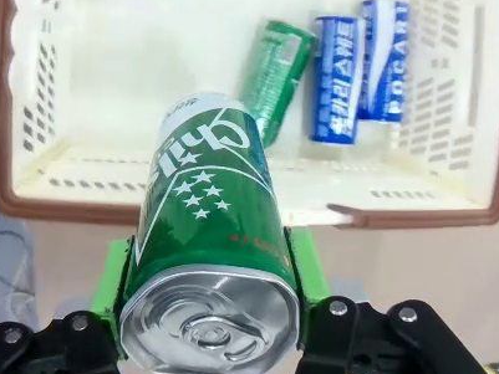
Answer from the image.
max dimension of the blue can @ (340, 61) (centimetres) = 12.7
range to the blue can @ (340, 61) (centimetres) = 42.2
